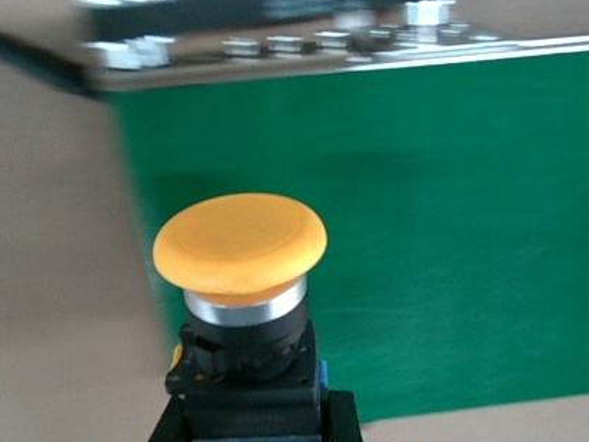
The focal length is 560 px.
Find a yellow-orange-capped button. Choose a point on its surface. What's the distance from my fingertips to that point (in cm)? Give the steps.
Where the fingertips would meet: at (262, 423), depth ≈ 16.4 cm
Yellow-orange-capped button: at (238, 249), depth ≈ 12.3 cm
Forward = object depth − fingertip depth = 12.3 − 16.4 = -4.1 cm
Right of the fingertips ≈ -0.3 cm
Down from the fingertips ≈ -5.4 cm
Distance = √(forward² + right² + down²) = √((-4.1)² + (-0.3)² + (-5.4)²) = 6.8 cm
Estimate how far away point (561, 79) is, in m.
0.178
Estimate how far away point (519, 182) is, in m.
0.192
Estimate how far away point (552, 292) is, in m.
0.212
